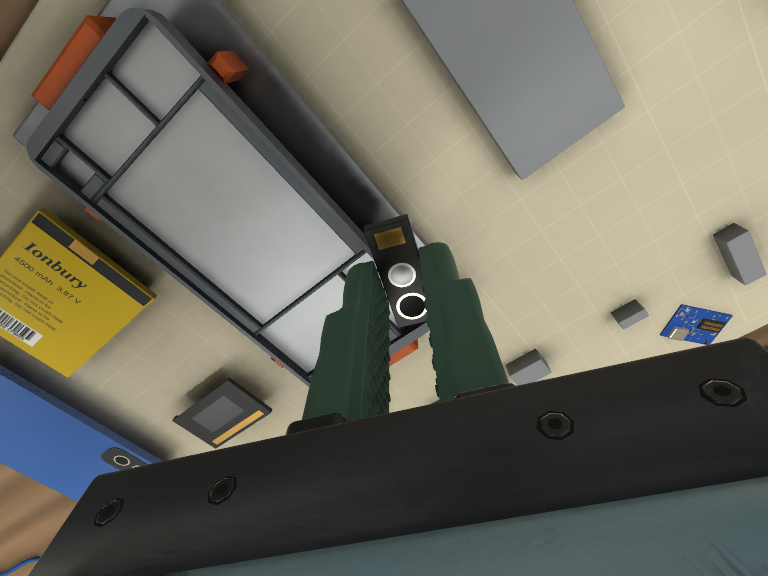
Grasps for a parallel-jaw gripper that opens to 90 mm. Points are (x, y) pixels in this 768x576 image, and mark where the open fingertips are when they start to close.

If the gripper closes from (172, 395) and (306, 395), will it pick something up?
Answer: No

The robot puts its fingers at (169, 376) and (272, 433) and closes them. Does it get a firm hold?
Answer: Yes

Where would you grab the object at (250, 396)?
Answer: [[190, 378], [261, 428]]

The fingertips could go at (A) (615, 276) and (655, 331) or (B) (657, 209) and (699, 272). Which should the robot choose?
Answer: A

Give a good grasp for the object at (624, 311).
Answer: [[615, 292], [637, 327]]

